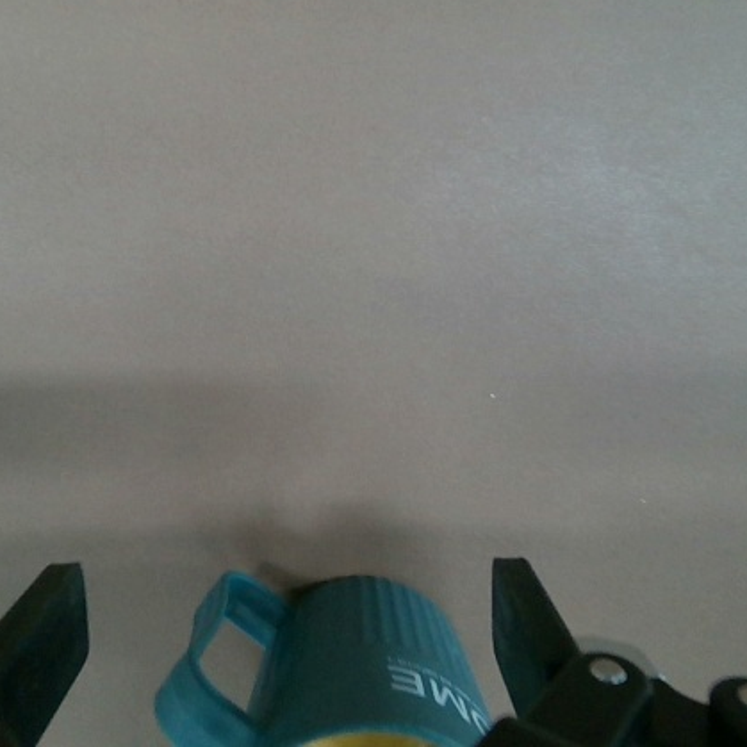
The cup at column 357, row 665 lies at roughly 19.1cm from the camera.
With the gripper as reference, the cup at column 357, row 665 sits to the right.
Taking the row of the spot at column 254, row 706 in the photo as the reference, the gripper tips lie above it.
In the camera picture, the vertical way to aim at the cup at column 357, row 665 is down.
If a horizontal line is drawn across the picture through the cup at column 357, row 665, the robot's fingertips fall above it.
